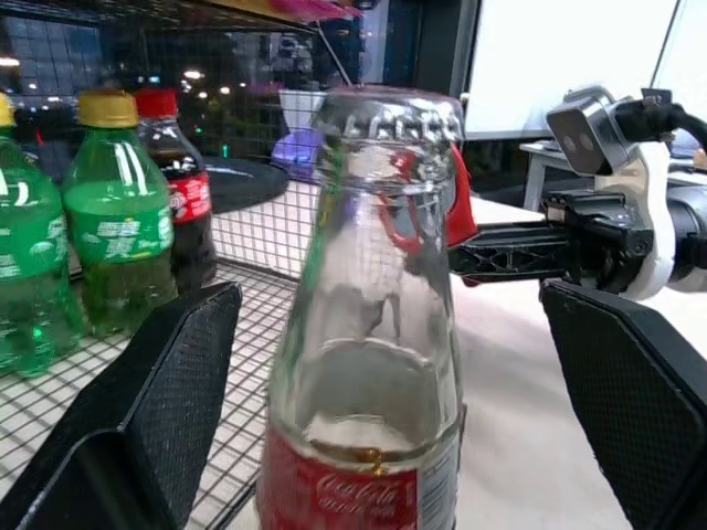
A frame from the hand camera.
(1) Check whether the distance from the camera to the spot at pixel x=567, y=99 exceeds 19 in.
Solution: no
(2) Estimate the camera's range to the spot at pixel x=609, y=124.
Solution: I'd estimate 8.1 in.
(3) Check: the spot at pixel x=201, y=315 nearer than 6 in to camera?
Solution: yes
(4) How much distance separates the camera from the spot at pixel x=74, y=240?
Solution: About 11.0 in.
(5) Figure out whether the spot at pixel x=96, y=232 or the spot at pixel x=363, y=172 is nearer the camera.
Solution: Going with the spot at pixel x=363, y=172.
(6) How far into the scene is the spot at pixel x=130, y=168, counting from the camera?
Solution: Its depth is about 10.9 in.
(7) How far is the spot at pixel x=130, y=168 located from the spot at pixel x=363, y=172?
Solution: Straight line: 9.4 in.
